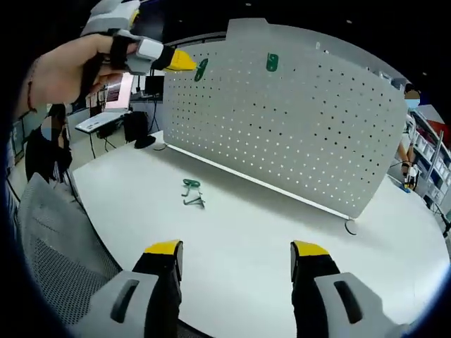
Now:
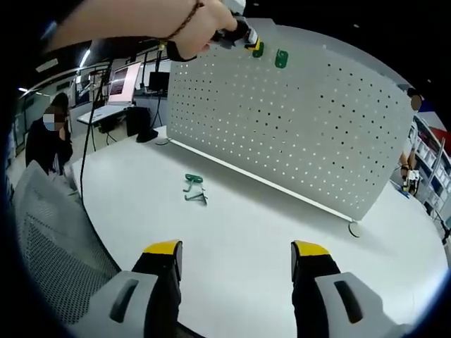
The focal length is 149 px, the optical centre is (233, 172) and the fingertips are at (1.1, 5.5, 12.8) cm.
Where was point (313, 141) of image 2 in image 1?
[306, 142]
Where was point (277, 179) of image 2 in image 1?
[273, 181]
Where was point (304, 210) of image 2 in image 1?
[301, 210]
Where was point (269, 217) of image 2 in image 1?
[266, 219]
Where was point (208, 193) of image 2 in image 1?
[205, 197]
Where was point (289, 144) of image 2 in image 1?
[283, 145]
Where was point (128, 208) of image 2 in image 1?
[129, 214]
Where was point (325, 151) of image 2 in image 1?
[319, 151]
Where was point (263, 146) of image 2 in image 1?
[258, 149]
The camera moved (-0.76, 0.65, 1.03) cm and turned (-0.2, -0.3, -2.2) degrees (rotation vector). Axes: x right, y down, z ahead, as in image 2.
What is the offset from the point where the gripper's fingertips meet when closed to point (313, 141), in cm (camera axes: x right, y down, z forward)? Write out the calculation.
In image 1: (306, 142)
Lens distortion: too large to triangulate
Depth ≈ 29.0 cm
Right of the camera ≈ 17.4 cm
Down from the camera ≈ -6.9 cm
Offset = (right, down, depth) − fingertips = (17.4, -6.9, 29.0) − (1.1, 5.5, 12.8) = (16.3, -12.4, 16.2) cm
If I closed now, would that point be between the fingertips? no
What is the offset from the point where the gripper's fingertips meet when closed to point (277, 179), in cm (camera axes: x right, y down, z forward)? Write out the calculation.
In image 1: (273, 181)
Lens distortion: small
Corrected for the turn = (273, 181) rotated by (0.2, 0.3, 2.2) degrees = (273, 182)
Shift in x = 273 − 277 = -4 px, too small to triangulate
Depth ≈ 37.5 cm
Right of the camera ≈ 11.2 cm
Down from the camera ≈ 1.9 cm
Offset = (right, down, depth) − fingertips = (11.2, 1.9, 37.5) − (1.1, 5.5, 12.8) = (10.1, -3.6, 24.7) cm
If I closed now, would that point be between the fingertips? no
